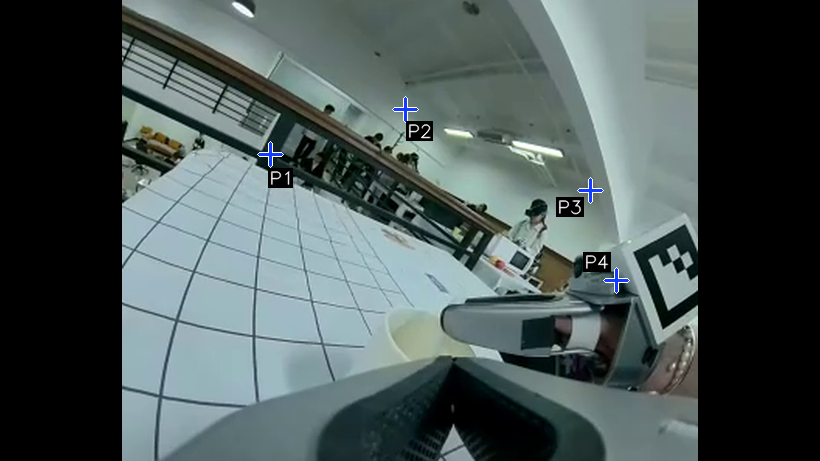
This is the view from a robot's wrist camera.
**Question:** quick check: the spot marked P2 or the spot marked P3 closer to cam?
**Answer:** spot marked P3

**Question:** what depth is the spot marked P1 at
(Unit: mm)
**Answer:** 777

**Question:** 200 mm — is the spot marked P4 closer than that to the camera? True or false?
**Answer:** true

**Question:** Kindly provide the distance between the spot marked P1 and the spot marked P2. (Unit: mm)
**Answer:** 5318

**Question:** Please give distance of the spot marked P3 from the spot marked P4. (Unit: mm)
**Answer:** 5219

